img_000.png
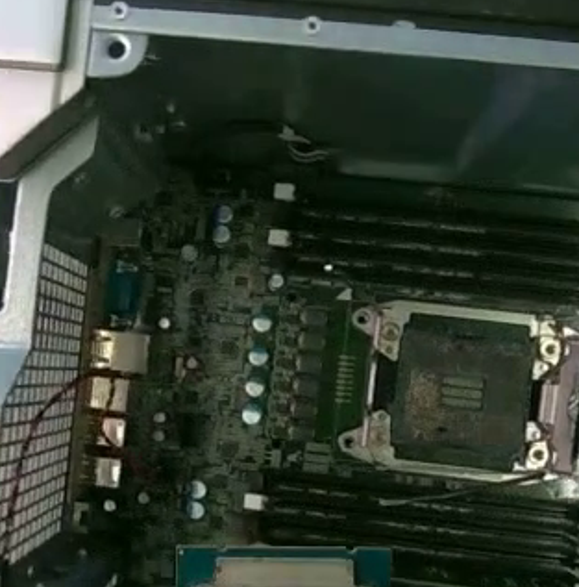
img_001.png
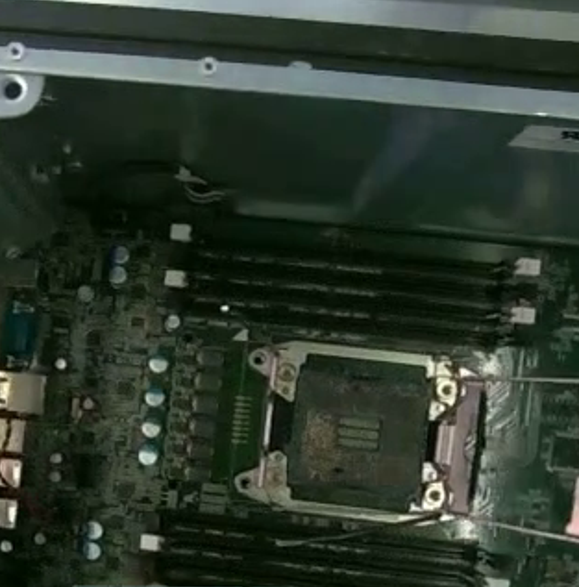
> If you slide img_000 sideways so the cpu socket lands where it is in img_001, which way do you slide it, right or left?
Left.
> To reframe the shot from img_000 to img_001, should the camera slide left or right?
Right.
